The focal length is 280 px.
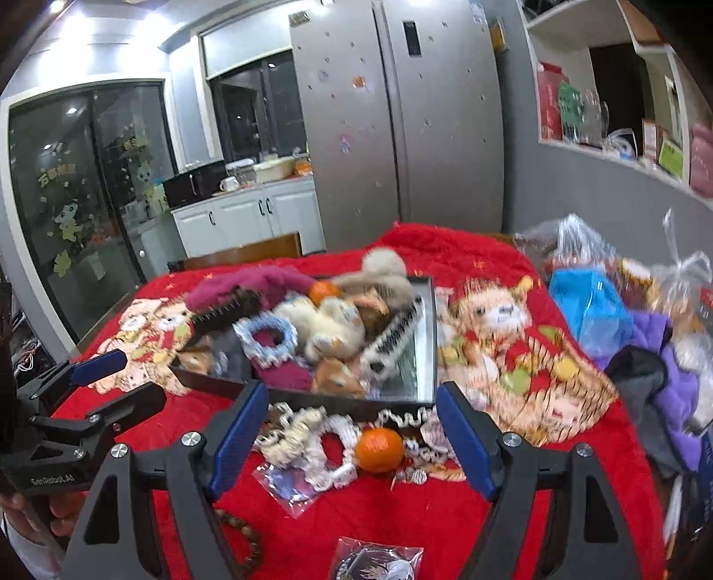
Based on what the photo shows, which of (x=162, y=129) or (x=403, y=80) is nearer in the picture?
(x=403, y=80)

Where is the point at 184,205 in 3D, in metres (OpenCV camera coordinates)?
(-1.294, -0.799, 1.732)

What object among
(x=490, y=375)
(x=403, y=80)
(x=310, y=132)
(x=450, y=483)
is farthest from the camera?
(x=310, y=132)

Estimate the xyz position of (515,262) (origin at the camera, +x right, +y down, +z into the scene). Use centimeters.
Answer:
(29.5, -8.2, 42.3)

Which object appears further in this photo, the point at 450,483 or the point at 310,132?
the point at 310,132

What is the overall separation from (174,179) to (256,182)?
688 mm

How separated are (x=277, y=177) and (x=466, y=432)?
1.907 metres

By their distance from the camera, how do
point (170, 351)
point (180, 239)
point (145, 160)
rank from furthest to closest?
point (180, 239), point (145, 160), point (170, 351)

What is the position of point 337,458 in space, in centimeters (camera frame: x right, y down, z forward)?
(-1.2, 13.0, 21.2)

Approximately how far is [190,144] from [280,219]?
1226 millimetres

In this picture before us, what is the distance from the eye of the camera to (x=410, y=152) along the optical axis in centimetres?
103.3

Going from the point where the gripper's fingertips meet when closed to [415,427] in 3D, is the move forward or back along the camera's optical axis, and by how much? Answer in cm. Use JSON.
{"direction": "forward", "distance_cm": 7.2}

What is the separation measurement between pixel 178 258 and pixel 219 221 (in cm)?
66.3

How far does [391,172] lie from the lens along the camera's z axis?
1.105 metres

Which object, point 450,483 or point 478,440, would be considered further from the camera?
point 450,483

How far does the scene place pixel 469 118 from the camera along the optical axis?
883 mm

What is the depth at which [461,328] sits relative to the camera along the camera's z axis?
1.069ft

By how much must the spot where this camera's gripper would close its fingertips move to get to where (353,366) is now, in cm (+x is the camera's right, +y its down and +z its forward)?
(0.2, 2.7, 16.7)

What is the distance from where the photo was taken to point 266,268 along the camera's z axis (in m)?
0.344

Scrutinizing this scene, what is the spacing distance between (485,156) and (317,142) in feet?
2.461

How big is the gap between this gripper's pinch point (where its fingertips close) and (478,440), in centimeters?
6.8

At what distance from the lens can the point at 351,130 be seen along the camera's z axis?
1011 mm

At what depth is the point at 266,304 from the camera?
31.1 centimetres

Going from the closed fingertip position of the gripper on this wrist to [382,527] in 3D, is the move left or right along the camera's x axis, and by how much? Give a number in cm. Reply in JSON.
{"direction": "right", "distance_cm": 2.3}

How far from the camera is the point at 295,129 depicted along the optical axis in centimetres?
176.0

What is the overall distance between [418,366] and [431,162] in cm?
107.3

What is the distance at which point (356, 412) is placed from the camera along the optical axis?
0.753 ft
